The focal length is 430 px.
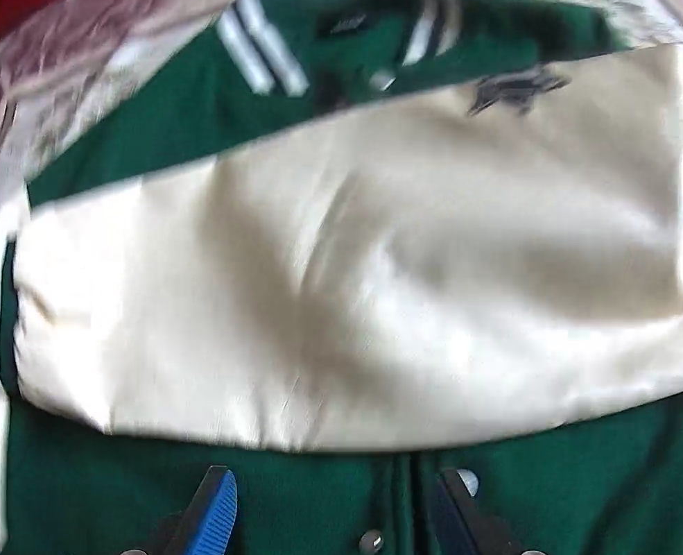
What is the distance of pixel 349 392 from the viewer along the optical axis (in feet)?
0.541

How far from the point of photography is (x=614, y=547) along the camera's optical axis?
0.123 m

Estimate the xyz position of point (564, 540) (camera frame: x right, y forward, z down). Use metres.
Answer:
(0.091, 0.129, 0.099)

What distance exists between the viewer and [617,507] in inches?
5.24

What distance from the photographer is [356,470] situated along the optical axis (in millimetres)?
164

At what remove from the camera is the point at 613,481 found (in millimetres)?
141

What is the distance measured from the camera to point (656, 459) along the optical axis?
5.62 inches

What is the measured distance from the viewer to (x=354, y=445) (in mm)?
162

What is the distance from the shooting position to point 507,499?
0.143 m

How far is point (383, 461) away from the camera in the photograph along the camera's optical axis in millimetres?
165
